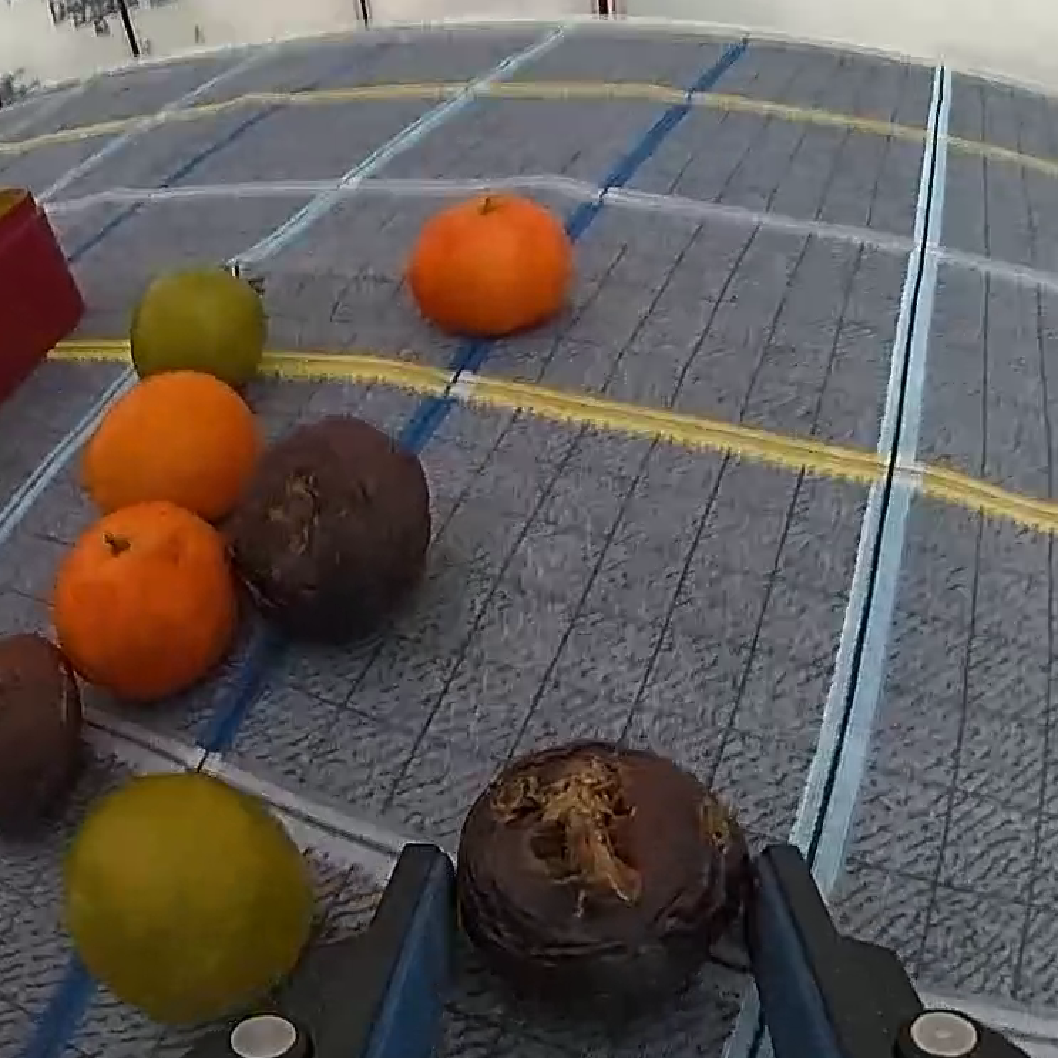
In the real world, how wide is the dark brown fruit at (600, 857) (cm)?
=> roughly 3.7 cm
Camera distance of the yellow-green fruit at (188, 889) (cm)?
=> The camera is 10.1 cm from the yellow-green fruit at (188, 889).
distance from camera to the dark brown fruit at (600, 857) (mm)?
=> About 105 mm from the camera.
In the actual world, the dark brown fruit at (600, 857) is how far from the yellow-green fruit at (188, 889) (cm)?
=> About 5.3 cm.
